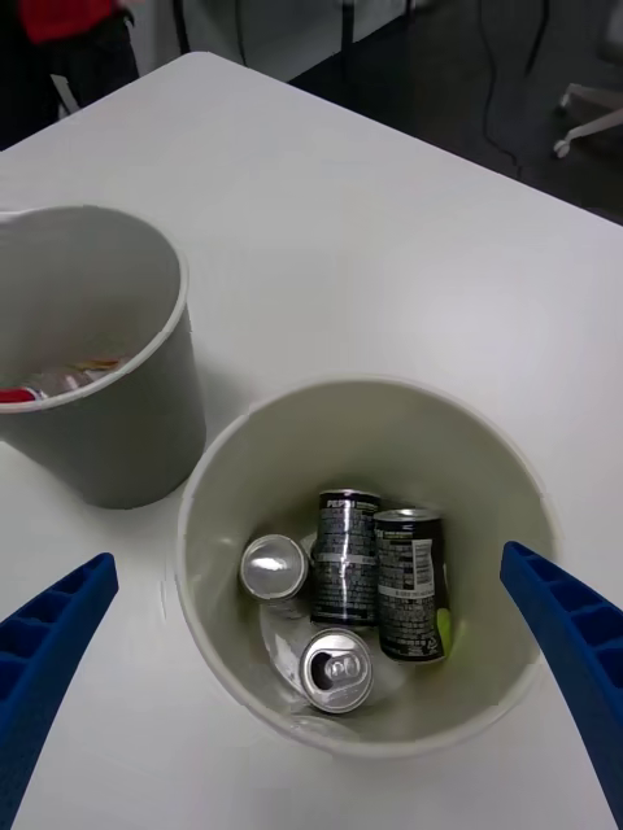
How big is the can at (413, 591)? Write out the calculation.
Real span ≈ 10.8 cm
Opposite edges: (410, 509), (416, 662)
Span in the image = √((416 − 410)² + (662 − 509)²) = 153 px
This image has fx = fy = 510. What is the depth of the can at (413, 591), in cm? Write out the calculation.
Depth = focal length × real span ÷ span in the image = 510 × 10.8 ÷ 153 = 36.0 cm
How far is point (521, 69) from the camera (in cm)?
264.2
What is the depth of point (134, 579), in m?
0.482
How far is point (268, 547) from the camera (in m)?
0.390
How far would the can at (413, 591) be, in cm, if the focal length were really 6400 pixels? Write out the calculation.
Depth = focal length × real span ÷ span in the image = 6400 × 10.8 ÷ 153 = 451.8 cm
